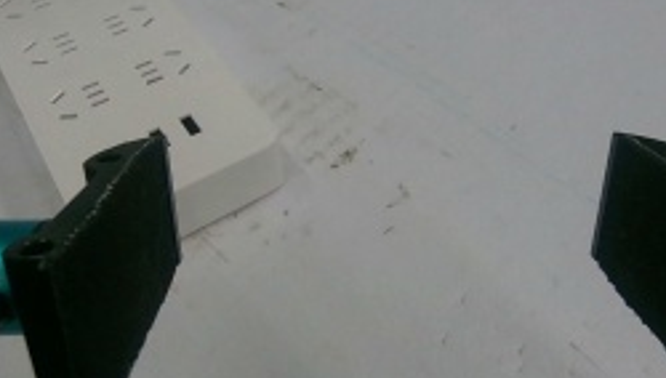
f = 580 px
How much distance separates the camera from point column 91, row 312?
about 0.079 m
How much distance separates the camera from point column 478, row 129?
about 0.279 m
How much distance separates the camera from point column 454, row 278?
about 0.229 m
How much distance separates the camera from point column 326, row 206?
about 0.251 m
How much distance separates the camera from point column 443, row 62?
about 0.310 m
How much distance separates the camera from point column 182, row 339?
about 0.214 m
Tell me how far into the scene point column 222, row 235 sits, measured from the camera.
about 0.243 m
What distance is there between point column 443, row 62 and point column 326, row 206?
about 0.113 m
